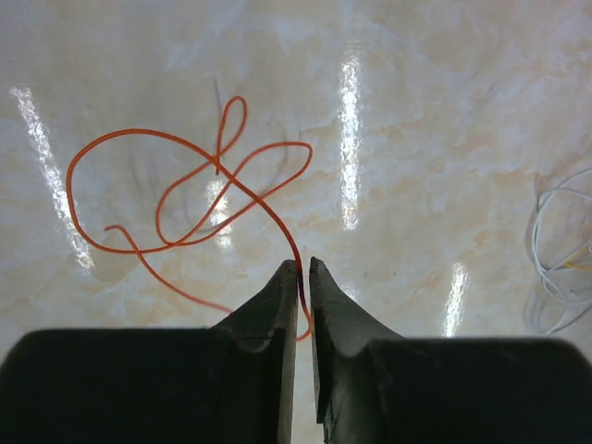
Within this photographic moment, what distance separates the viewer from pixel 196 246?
22.0 centimetres

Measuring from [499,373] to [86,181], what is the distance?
8.14 inches

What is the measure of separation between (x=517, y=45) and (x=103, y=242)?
0.891 ft

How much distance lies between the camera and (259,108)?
19.5cm

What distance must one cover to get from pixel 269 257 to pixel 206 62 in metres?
0.121

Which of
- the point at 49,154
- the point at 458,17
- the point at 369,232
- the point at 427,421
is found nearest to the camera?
the point at 427,421

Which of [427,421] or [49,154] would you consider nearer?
[427,421]

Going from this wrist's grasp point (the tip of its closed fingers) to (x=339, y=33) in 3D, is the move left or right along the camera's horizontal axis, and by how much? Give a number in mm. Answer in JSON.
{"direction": "right", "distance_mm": 20}

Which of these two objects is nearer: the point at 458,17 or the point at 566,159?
the point at 458,17

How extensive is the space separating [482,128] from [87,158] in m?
0.236

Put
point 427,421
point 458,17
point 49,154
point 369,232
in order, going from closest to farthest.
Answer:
1. point 427,421
2. point 49,154
3. point 458,17
4. point 369,232

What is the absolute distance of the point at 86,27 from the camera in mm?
160

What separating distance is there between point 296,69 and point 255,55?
0.022 meters

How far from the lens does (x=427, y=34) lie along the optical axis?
7.89 inches

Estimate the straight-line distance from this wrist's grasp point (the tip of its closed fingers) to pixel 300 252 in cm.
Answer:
9.1

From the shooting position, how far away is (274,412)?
0.064 meters

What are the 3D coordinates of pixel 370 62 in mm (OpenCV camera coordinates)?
(39, -89, 199)

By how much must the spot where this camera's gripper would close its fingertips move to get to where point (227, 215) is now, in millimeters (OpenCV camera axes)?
(-45, -23, 67)

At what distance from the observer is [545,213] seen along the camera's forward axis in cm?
28.4

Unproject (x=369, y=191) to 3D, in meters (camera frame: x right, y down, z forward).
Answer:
(0.044, -0.020, 0.234)

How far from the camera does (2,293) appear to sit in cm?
20.3

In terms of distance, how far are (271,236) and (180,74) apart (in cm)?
10.6

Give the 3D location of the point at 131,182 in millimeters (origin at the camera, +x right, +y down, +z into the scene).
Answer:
(-91, -22, 194)

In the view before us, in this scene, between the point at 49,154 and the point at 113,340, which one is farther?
the point at 49,154

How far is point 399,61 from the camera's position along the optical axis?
20.3 cm

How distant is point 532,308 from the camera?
332 mm

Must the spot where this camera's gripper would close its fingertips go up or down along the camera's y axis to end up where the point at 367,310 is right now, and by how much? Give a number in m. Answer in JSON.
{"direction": "down", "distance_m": 0.049}
